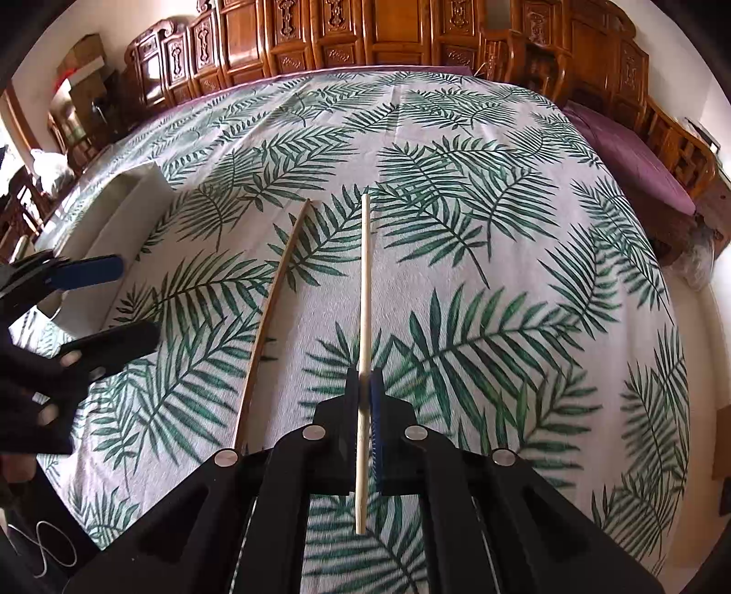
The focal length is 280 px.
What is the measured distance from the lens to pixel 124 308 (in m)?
0.189

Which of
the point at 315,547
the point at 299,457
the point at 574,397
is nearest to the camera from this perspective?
the point at 299,457

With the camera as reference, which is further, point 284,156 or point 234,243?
point 284,156

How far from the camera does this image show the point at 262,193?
235 millimetres

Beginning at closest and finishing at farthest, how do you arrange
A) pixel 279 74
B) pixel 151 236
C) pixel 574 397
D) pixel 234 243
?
1. pixel 574 397
2. pixel 234 243
3. pixel 151 236
4. pixel 279 74

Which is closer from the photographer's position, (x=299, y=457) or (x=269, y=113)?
(x=299, y=457)

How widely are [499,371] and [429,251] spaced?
0.299ft

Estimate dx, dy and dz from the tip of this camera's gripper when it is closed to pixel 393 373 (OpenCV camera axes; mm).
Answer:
(15, -2, 19)

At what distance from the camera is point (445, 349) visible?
0.497 feet

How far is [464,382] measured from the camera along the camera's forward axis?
0.464 feet

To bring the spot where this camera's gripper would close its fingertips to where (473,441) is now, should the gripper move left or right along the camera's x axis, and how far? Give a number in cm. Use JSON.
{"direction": "right", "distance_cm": 5.5}

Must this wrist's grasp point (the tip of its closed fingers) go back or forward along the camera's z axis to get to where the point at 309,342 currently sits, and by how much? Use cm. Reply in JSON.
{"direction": "forward", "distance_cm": 3.1}

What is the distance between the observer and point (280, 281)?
182 mm

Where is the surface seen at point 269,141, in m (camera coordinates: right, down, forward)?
(-0.117, -0.208, 0.292)

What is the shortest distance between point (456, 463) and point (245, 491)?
5.8 centimetres

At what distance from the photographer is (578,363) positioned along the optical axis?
137 millimetres

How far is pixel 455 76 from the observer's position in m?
0.377

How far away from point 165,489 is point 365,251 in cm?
19.8

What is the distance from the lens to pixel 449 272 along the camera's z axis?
0.576ft

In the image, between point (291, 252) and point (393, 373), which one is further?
point (291, 252)

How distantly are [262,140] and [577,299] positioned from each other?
1.236ft

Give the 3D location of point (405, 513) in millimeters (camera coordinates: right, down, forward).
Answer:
(21, 101, 111)

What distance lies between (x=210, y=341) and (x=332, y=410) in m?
0.118

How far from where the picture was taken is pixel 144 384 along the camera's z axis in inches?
6.04

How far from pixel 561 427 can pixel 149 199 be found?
400 millimetres

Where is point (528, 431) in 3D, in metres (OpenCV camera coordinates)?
(0.089, 0.067, 0.123)

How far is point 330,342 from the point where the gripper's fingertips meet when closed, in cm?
4.0
